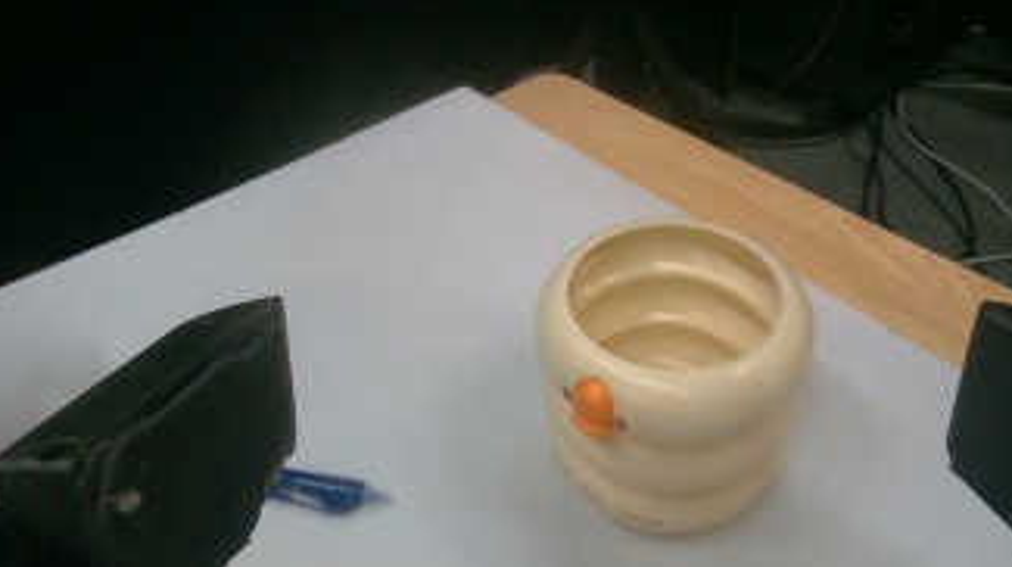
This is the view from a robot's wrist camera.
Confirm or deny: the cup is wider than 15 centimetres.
no
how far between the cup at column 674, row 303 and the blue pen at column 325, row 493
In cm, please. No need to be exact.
18
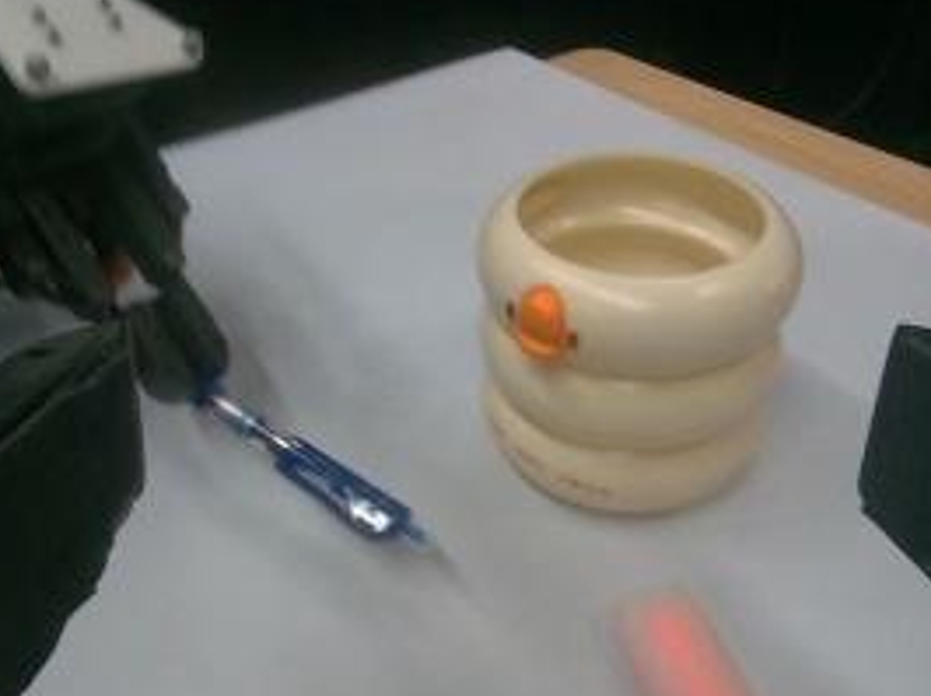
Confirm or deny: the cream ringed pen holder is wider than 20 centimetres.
no
